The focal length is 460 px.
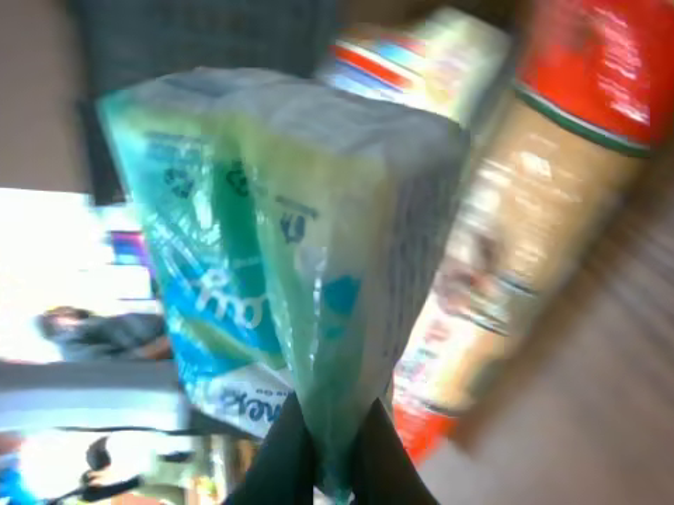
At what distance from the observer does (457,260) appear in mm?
230

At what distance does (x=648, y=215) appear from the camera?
0.175 meters

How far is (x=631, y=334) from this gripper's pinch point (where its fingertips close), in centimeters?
14.7

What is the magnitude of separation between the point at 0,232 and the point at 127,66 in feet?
9.195

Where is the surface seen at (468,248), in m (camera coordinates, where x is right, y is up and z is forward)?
(0.064, 0.002, 0.223)

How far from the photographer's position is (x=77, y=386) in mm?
445

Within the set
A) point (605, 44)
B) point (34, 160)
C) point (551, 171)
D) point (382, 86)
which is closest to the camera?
point (605, 44)

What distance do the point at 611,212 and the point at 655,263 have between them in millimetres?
27

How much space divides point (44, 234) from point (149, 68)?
2.730 m

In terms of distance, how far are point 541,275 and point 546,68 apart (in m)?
0.091

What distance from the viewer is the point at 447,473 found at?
1.001 feet

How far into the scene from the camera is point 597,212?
19.1cm

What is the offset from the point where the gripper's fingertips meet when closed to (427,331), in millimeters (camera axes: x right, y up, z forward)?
(52, -10, 162)

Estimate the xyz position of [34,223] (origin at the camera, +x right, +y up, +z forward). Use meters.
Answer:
(-1.807, 0.172, 2.677)

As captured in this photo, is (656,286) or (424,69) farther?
(424,69)

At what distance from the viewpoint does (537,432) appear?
9.06 inches

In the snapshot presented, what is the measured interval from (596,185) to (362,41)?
158 mm

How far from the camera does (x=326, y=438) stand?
8.1 centimetres

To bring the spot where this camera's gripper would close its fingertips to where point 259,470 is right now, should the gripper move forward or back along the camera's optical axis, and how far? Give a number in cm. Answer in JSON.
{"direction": "back", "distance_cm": 3.2}

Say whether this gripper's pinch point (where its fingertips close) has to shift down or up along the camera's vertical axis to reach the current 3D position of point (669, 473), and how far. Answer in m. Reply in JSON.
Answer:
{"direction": "down", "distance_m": 0.047}

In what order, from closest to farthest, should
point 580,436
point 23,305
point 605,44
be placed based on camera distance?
1. point 605,44
2. point 580,436
3. point 23,305

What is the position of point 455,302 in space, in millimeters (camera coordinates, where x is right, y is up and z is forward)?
(61, -26, 235)

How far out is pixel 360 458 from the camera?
69 mm

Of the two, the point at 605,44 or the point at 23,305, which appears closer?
the point at 605,44

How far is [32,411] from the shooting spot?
43.0 cm

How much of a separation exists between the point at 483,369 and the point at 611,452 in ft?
0.249

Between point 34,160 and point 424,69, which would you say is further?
point 34,160
